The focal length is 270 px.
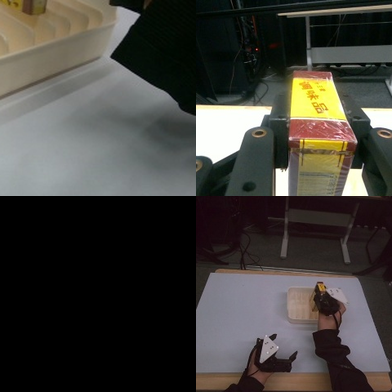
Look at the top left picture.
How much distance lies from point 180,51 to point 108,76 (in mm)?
151

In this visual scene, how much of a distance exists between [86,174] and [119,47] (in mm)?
96

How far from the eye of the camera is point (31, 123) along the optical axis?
0.23 m

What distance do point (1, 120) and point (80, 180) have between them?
8.9cm

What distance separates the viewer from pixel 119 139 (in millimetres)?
242

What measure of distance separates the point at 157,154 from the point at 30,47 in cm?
14.4

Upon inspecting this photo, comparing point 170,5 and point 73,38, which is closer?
point 170,5

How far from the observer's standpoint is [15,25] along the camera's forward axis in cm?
24.8

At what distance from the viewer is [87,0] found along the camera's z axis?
349 mm

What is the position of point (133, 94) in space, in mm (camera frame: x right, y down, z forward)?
(37, -4, 302)

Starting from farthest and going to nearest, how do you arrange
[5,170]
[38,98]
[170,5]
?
[38,98] > [5,170] > [170,5]

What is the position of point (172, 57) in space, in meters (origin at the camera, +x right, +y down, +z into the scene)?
(0.045, -0.025, 0.177)

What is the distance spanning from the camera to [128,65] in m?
0.19

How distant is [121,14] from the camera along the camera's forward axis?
1.635ft

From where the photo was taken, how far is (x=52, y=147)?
21.7cm

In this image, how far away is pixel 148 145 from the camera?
0.798ft

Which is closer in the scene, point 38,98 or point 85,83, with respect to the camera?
point 38,98

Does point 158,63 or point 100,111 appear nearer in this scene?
point 158,63

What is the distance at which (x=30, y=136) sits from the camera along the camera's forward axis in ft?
0.73

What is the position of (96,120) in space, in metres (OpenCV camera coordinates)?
(-0.002, 0.021, 0.256)

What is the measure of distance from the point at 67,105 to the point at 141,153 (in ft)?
0.27

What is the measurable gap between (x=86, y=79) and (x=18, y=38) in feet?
0.31

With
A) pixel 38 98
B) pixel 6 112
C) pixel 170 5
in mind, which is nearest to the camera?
pixel 170 5
